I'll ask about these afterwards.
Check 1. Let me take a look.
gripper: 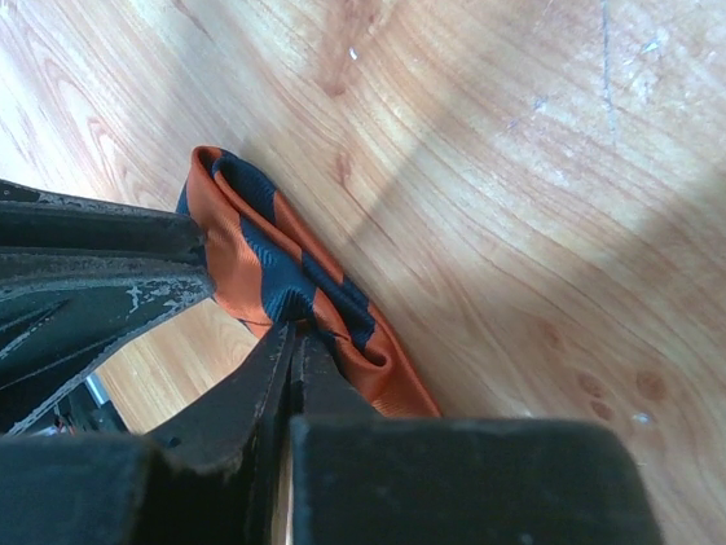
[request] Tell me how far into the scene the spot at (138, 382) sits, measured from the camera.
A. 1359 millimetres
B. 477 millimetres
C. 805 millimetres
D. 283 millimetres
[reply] D.
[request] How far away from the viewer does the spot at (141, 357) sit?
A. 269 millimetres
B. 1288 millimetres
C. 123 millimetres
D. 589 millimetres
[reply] A.
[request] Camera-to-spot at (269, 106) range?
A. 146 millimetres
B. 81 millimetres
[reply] A.
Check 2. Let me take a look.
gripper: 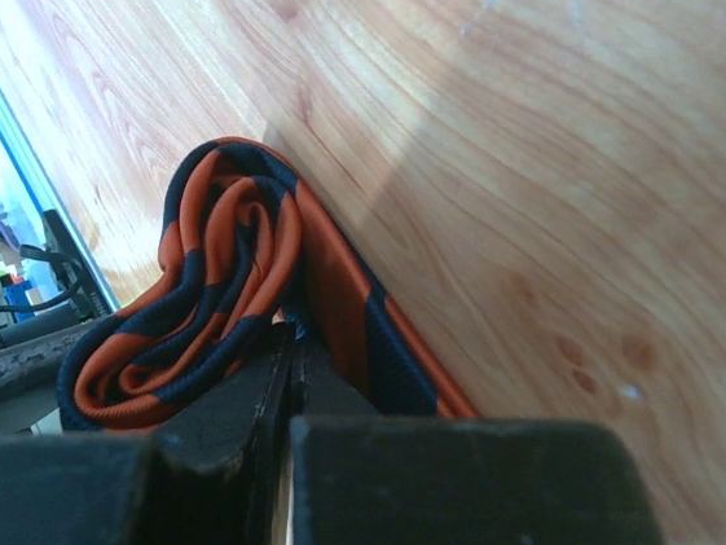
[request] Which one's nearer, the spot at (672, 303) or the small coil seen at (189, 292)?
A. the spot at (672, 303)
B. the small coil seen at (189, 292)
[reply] A.
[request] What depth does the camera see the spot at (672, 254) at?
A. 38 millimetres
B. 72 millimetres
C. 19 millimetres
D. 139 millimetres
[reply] B.
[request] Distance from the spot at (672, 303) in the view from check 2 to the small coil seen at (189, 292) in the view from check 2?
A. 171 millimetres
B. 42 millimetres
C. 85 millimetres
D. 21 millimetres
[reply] C.
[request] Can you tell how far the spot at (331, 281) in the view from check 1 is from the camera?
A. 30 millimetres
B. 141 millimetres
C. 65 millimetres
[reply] B.
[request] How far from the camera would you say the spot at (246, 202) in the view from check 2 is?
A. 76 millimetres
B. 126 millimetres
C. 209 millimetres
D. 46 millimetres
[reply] B.
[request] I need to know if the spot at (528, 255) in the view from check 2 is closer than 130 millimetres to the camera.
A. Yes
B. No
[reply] A.
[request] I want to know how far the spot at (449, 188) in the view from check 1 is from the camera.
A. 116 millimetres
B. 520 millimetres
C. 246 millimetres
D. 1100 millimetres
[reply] A.
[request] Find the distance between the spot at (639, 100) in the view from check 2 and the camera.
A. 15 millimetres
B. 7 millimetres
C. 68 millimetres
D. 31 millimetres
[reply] C.
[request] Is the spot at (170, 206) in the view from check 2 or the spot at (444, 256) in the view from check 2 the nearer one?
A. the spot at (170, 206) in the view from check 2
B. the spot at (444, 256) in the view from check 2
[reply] B.
